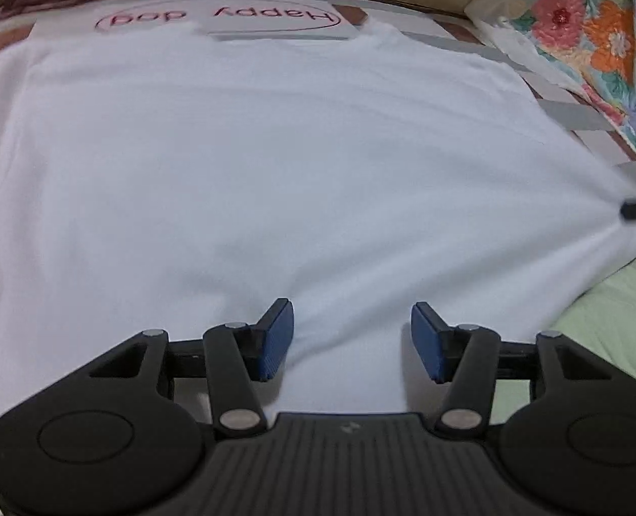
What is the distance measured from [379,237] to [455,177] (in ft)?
0.26

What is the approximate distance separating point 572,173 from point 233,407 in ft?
1.01

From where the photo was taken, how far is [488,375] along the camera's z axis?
0.249 feet

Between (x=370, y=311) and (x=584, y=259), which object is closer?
(x=370, y=311)

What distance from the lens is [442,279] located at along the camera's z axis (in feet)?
0.62

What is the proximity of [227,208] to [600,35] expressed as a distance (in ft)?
2.73

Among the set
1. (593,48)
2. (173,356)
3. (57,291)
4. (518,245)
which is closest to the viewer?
(173,356)

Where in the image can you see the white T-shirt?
[263,153]

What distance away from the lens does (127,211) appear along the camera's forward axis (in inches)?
6.43

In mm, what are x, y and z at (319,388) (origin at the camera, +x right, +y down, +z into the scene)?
(0, 52, 147)

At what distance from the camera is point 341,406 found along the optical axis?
0.14m

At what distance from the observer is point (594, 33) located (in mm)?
527

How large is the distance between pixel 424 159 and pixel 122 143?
0.18m

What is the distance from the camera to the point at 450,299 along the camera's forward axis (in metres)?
0.18

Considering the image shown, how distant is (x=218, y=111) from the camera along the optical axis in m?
0.22

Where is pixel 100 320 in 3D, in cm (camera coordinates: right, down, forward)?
(-8.9, 2.7, 13.6)

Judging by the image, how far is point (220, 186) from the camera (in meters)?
0.19

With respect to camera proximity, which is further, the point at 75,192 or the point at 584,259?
the point at 584,259
